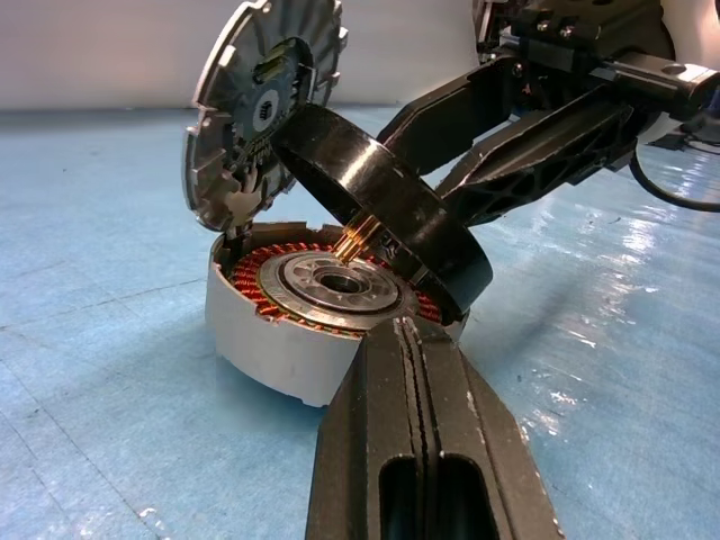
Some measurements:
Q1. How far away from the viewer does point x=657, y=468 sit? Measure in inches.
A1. ~5.5 inches

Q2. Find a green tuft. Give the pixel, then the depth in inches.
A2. There isn't a green tuft in this view.

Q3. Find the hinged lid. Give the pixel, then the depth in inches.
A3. x=261, y=106, 5.3 inches

